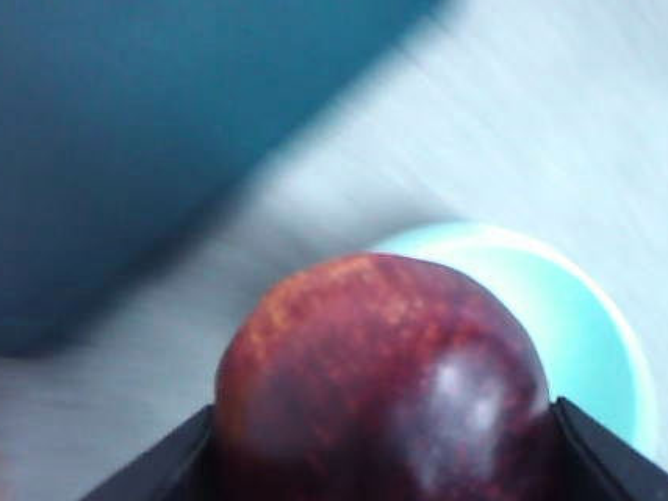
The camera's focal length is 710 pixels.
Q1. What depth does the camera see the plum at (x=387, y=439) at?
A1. approx. 9 cm

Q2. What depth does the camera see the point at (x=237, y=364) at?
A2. approx. 11 cm

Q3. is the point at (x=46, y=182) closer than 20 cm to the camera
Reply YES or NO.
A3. NO

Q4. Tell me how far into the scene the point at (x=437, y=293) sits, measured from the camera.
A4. approx. 11 cm

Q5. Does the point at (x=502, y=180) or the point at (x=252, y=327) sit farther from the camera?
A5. the point at (x=502, y=180)

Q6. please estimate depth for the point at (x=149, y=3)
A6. approx. 32 cm

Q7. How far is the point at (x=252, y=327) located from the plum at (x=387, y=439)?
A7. approx. 3 cm

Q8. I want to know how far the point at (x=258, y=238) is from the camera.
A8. approx. 30 cm

